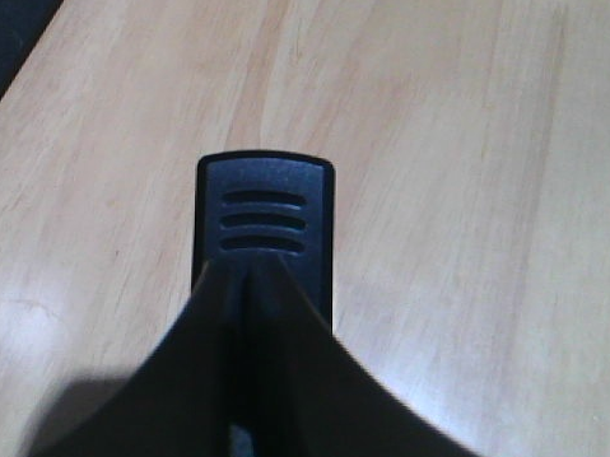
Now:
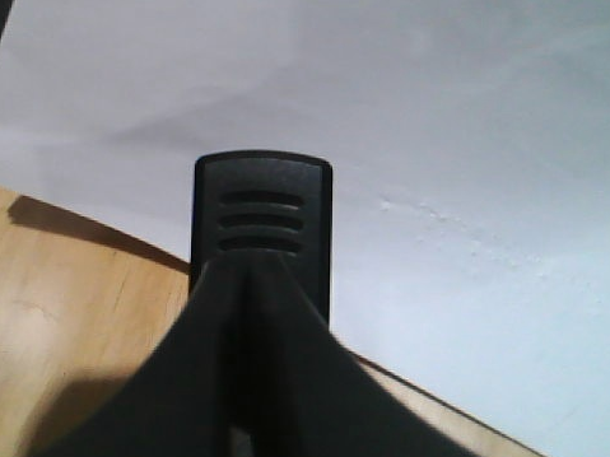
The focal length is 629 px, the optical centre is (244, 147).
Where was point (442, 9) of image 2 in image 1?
[444, 10]
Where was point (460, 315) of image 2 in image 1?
[461, 315]
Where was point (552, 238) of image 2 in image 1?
[553, 239]
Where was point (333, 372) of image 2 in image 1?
on the gripper
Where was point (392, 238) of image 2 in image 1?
[394, 238]
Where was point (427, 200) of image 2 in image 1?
[428, 200]
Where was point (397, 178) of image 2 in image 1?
[399, 179]
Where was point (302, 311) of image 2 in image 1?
on the gripper
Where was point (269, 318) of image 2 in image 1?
on the gripper
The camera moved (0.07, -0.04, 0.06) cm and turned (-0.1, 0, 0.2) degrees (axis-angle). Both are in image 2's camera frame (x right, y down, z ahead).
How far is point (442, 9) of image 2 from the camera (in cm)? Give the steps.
In image 1: (444, 10)
Lens distortion: small
With the camera's turn undone = (444, 10) rotated by (0.1, 0, -0.2) degrees = (444, 8)
Disparity in x = 444 - 442 = 2 px, too small to triangulate
Estimated depth ≈ 27.9 cm
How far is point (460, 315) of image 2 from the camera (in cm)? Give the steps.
In image 1: (461, 315)
Lens distortion: small
With the camera's turn undone = (461, 315) rotated by (0.1, 0, -0.2) degrees = (461, 313)
Disparity in y = 313 - 315 = -2 px, too small to triangulate
Estimated depth ≈ 21.9 cm
